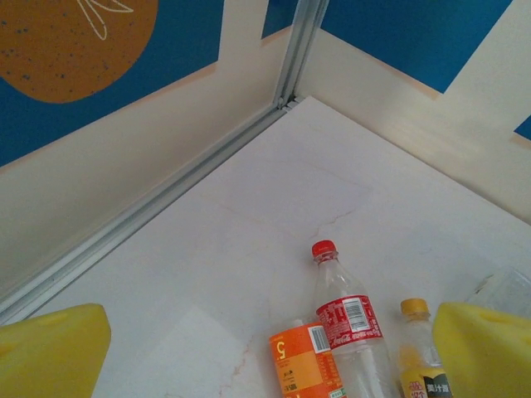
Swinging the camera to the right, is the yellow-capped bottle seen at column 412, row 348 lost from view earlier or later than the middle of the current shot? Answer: later
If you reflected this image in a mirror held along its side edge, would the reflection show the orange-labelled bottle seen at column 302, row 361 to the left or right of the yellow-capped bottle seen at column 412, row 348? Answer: right
